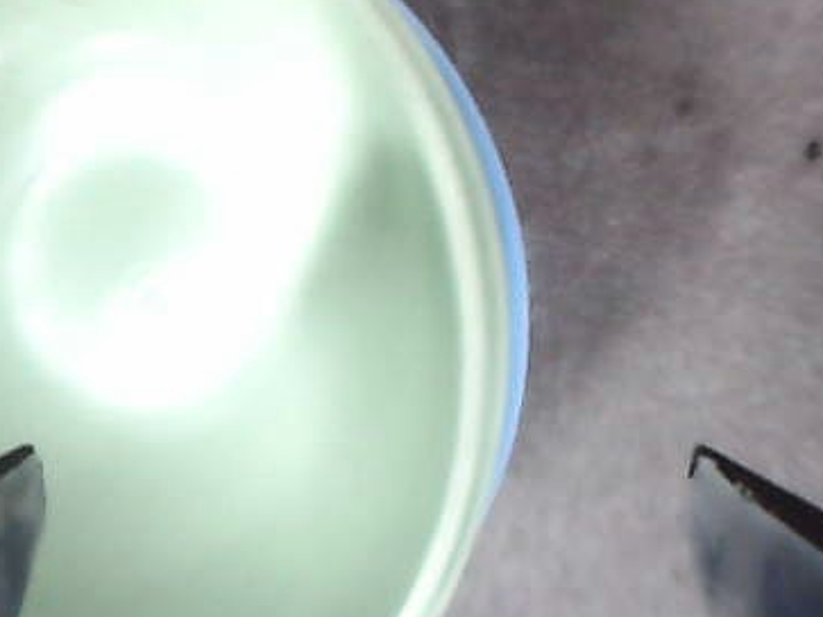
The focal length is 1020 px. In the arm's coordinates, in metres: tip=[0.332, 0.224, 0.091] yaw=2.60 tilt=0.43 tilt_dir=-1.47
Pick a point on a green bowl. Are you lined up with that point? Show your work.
Green bowl: at (35, 141)
Going straight down, the gripper lands at: (412, 434)
Offset right in the picture ≈ -0.081 m
Offset up in the picture ≈ 0.049 m
Picture right, in the arm's axes = (cos(yaw), sin(yaw)) = (cos(2.60), sin(2.60)) = (-0.857, 0.516)
Picture up, in the arm's axes = (-sin(yaw), cos(yaw)) = (-0.516, -0.857)
Move = offset right × picture right + offset up × picture up = -0.081 × (-0.857, 0.516) + 0.049 × (-0.516, -0.857) = (0.044, -0.084) m
Goal = tip + move = (0.332, 0.224) + (0.044, -0.084) = (0.376, 0.140) m
Length of the move = √(0.044² + (-0.084)²) = 0.095 m
Lined up (within 0.02 m)? 0.095 ≥ 0.02, so no
